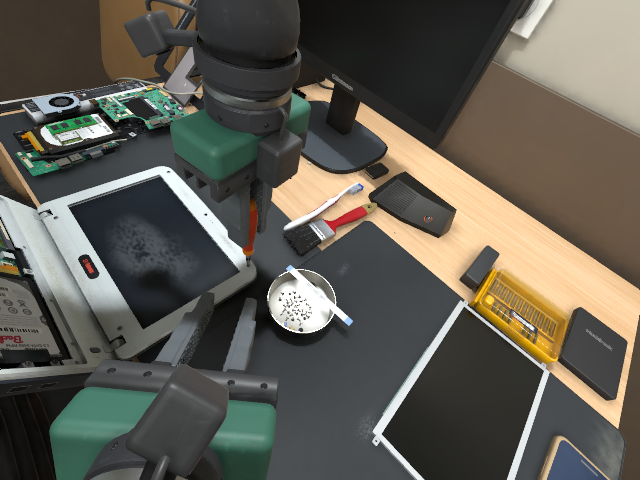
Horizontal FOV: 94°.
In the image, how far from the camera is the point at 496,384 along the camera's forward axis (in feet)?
1.26

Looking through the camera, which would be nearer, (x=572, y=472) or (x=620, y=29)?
(x=572, y=472)

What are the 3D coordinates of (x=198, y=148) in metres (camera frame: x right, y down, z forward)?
(-0.082, -0.061, 0.199)

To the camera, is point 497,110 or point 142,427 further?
point 497,110

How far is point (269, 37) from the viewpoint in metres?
0.16

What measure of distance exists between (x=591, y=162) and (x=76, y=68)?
2209 millimetres

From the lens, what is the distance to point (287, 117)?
0.21 metres

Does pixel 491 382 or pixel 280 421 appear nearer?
pixel 280 421

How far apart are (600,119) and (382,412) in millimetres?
599

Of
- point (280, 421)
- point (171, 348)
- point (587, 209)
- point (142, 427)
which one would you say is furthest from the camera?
point (587, 209)

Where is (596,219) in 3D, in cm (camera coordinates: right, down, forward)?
(53.9, -4.0, 57.7)

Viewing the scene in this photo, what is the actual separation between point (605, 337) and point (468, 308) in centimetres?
22.3

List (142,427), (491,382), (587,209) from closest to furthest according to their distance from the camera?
1. (142,427)
2. (491,382)
3. (587,209)

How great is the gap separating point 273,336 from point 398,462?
19.1cm

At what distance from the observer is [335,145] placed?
2.052 ft

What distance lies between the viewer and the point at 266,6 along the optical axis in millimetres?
152

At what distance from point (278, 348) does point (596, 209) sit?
2.124ft

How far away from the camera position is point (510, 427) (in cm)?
35.4

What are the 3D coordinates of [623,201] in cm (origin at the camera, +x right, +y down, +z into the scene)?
(55.0, -7.0, 53.7)

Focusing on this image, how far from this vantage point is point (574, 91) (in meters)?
0.52

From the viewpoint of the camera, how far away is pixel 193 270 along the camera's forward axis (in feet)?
1.28

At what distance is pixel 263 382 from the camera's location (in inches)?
7.58

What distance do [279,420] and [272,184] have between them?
9.82 inches
